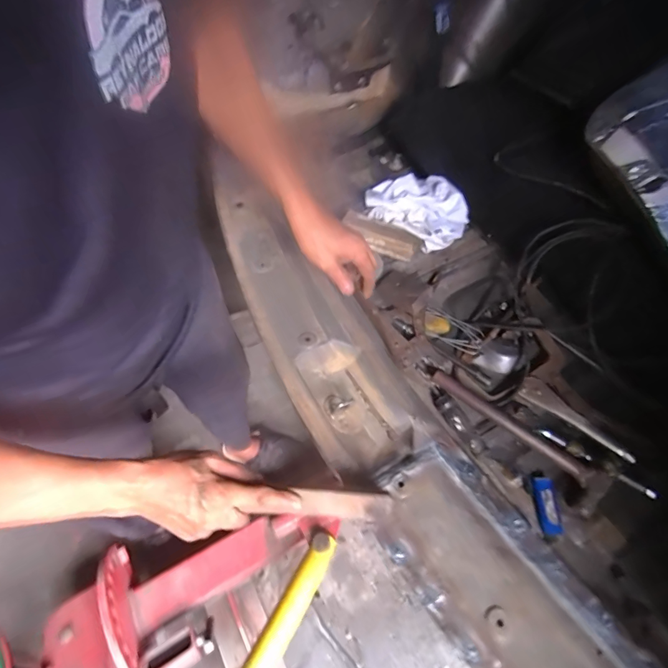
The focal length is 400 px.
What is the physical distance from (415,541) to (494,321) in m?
0.35

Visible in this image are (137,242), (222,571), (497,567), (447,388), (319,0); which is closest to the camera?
(137,242)

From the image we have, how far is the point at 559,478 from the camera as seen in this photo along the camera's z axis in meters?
0.53

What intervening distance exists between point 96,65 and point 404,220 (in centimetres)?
57.8

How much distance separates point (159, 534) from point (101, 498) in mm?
808

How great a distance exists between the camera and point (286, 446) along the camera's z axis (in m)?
1.24

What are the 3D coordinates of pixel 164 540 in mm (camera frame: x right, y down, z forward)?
(-445, 542, 1060)

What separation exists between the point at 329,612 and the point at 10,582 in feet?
2.73

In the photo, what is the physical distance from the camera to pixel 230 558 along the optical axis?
950 mm

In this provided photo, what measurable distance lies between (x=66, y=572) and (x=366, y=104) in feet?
4.60

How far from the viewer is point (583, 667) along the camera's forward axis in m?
0.43

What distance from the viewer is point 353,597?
105.9cm

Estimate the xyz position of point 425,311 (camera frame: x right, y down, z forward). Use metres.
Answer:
(0.151, -0.038, 0.668)

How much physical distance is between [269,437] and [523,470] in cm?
85.0

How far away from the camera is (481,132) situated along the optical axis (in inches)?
35.16

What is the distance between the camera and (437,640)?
3.362 ft

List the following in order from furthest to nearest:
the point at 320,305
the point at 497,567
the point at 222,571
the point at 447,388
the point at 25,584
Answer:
the point at 25,584 > the point at 222,571 > the point at 320,305 > the point at 447,388 > the point at 497,567

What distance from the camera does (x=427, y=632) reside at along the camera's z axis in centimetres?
103.3

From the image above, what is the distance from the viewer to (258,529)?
39.61 inches

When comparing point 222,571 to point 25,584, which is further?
point 25,584

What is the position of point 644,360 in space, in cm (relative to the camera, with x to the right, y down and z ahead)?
(52.6, 4.5, 68.4)

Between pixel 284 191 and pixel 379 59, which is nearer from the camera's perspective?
pixel 284 191

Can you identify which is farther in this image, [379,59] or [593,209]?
[379,59]
